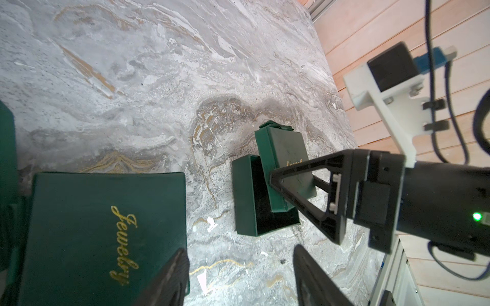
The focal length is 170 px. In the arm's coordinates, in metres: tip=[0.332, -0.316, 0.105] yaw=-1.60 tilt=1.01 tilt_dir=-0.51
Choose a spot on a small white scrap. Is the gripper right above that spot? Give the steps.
Small white scrap: pixel (210, 219)
Spot straight below the gripper: (185, 244)
Error right in the picture ≈ 0.023 m
Error up in the picture ≈ 0.021 m
Picture right, in the arm's axes = (cos(yaw), sin(yaw)) = (cos(-1.60), sin(-1.60)) = (-0.029, -1.000)
Picture up, in the arm's axes = (-sin(yaw), cos(yaw)) = (1.000, -0.029)
Move = error right * picture right + error up * picture up = 0.023 * (-0.029, -1.000) + 0.021 * (1.000, -0.029) = (0.020, -0.024) m
Target = tip + move = (0.332, -0.316) + (0.020, -0.024) = (0.352, -0.340) m
Length of the move = sqrt(0.020^2 + (-0.024)^2) = 0.031 m
Lined up (within 0.02 m)? 0.031 >= 0.02, so no
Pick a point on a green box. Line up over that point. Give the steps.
Green box: pixel (257, 221)
Spot straight below the gripper: (185, 244)
Error right in the picture ≈ 0.072 m
Error up in the picture ≈ 0.019 m
Picture right, in the arm's axes = (cos(yaw), sin(yaw)) = (cos(-1.60), sin(-1.60)) = (-0.029, -1.000)
Picture up, in the arm's axes = (-sin(yaw), cos(yaw)) = (1.000, -0.029)
Move = error right * picture right + error up * picture up = 0.072 * (-0.029, -1.000) + 0.019 * (1.000, -0.029) = (0.017, -0.073) m
Target = tip + move = (0.332, -0.316) + (0.017, -0.073) = (0.349, -0.389) m
Length of the move = sqrt(0.017^2 + (-0.073)^2) = 0.075 m
Lined up before the move (within 0.02 m)? 0.075 >= 0.02, so no
